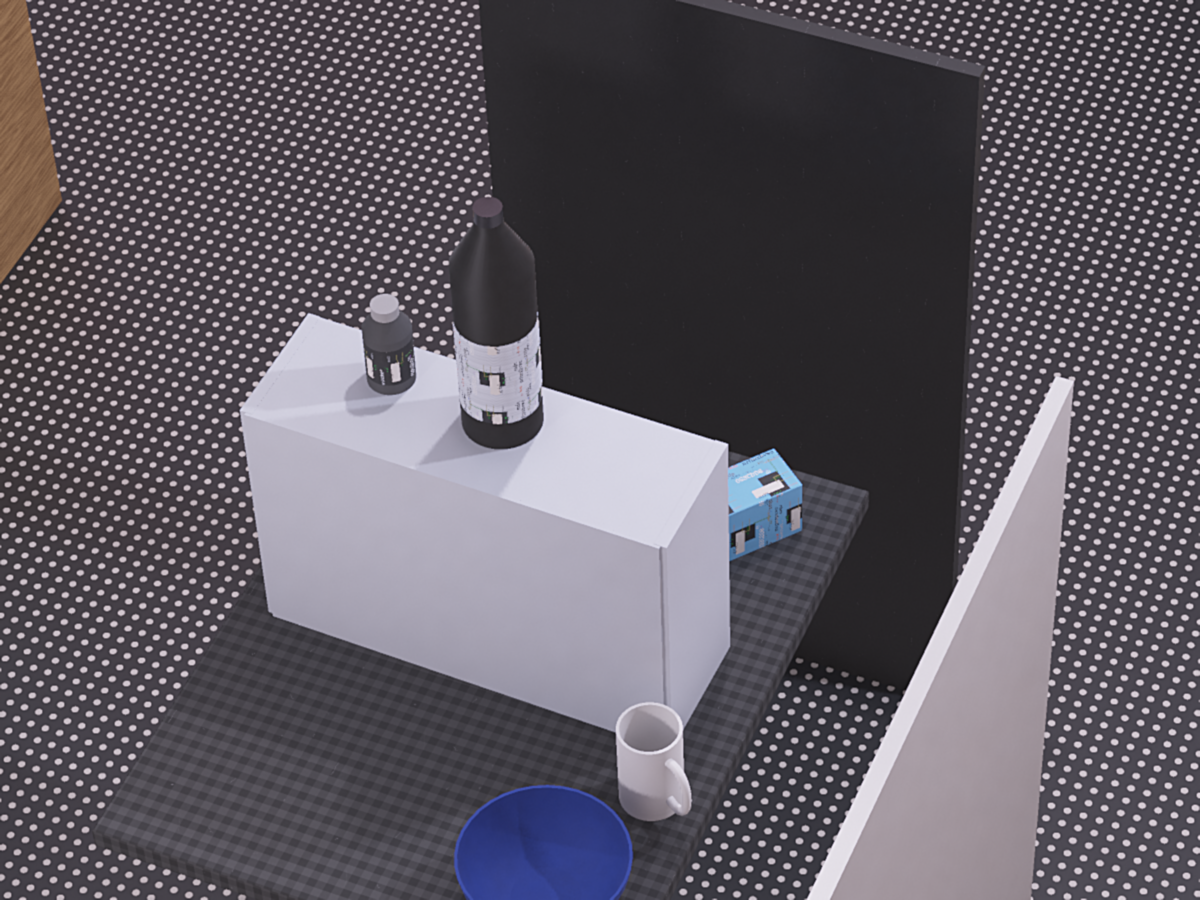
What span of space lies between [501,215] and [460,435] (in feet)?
1.02

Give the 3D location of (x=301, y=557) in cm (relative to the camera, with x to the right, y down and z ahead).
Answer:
(-32.9, 11.8, 432.0)

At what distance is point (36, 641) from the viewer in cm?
537.7

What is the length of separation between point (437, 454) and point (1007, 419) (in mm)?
1653

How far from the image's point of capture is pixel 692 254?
190.31 inches

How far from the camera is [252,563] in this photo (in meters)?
5.46

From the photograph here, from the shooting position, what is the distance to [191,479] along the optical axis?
18.288 feet

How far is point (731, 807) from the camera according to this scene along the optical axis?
16.881 ft

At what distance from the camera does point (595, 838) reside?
4.16 metres

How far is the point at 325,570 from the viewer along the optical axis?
14.165 feet

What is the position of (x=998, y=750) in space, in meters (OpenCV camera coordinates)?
(0.454, 0.342, 4.462)

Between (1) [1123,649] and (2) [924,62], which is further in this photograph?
(1) [1123,649]

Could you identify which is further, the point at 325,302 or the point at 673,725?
the point at 325,302

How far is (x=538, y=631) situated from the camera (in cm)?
422.5

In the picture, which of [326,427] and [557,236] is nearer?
[326,427]

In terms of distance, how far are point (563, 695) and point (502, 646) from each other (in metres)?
0.09

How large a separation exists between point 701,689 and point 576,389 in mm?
873
